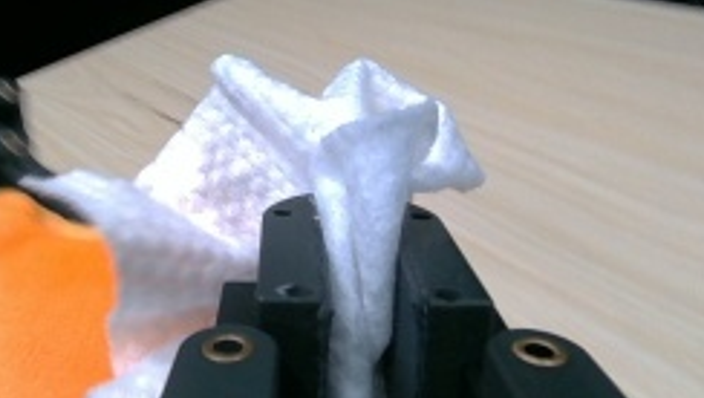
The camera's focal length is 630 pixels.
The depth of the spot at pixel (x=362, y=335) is 9 cm.
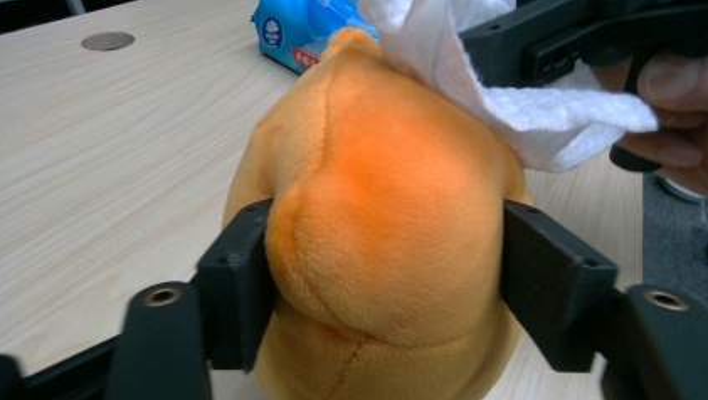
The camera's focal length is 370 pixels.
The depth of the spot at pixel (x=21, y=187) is 23 cm.
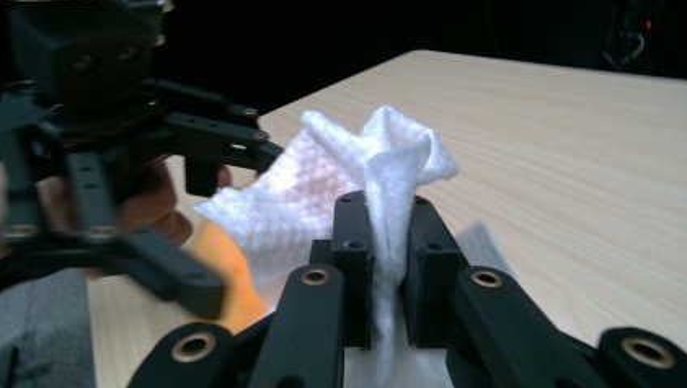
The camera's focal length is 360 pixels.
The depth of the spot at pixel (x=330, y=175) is 12 cm.
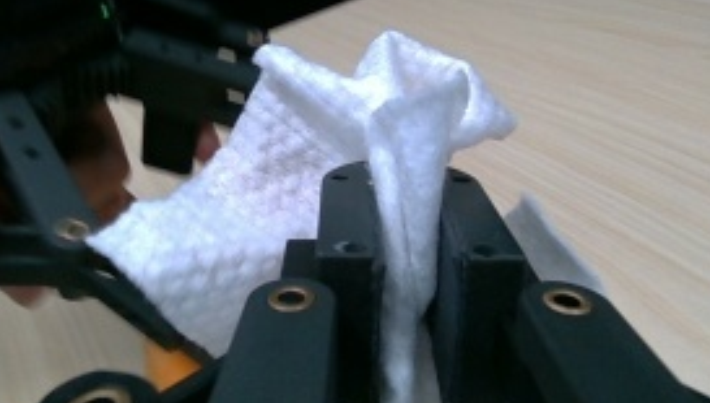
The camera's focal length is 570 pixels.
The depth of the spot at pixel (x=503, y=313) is 7 cm.
